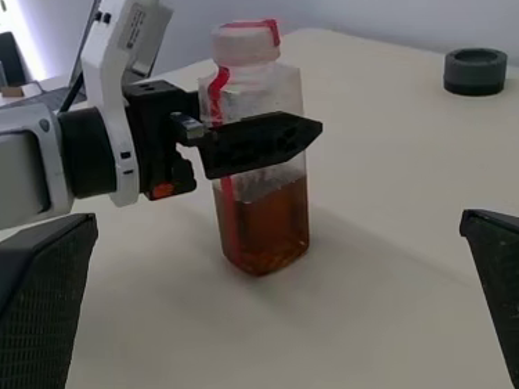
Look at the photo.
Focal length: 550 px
To be placed on the cap located at (242, 43), does the bottle have to go down or up in the frame? up
Is the cap located at (242, 43) too wide to fit between gripper fingers opened all the way to 40 millimetres? no
